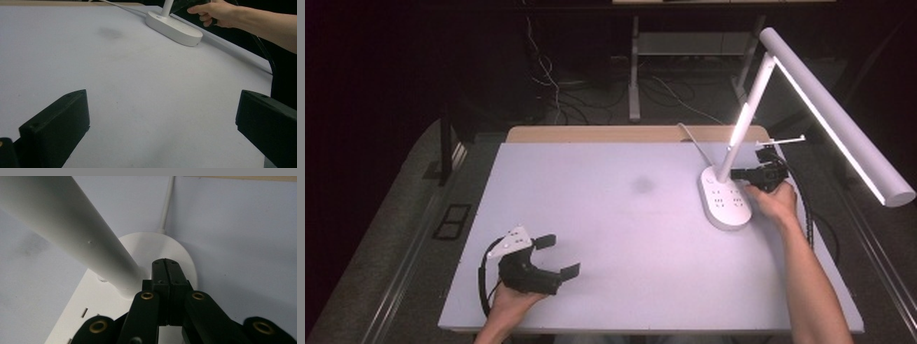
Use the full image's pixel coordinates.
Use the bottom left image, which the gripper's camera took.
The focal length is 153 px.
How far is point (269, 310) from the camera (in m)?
0.12
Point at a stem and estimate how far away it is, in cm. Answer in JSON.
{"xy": [66, 228], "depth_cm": 5.2}
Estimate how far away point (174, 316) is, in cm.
7.4
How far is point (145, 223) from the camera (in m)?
0.19
